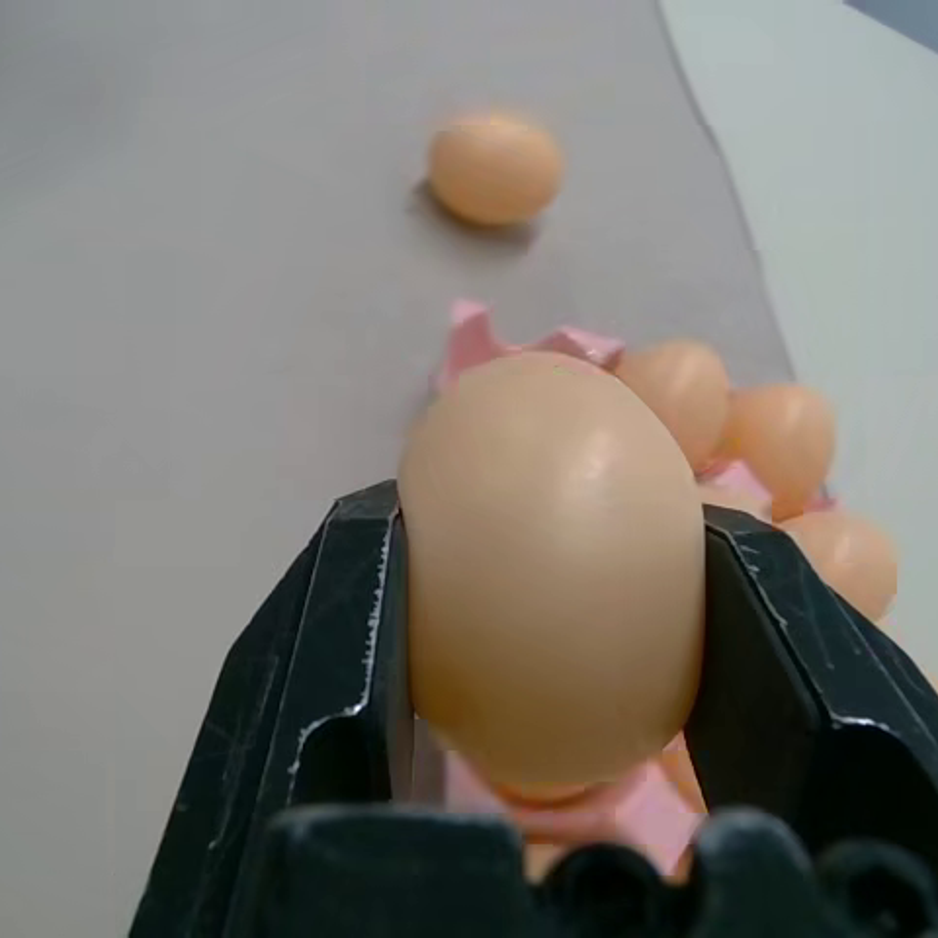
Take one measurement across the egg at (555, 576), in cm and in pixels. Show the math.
Actual size ≈ 5.1 cm
Endpoints: (540, 351), (570, 786)
Size in the image = sqrt((570 - 540)^2 + (786 - 351)^2) = 436 px
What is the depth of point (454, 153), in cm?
26.4
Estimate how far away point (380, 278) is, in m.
0.259
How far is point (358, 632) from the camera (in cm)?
6.6
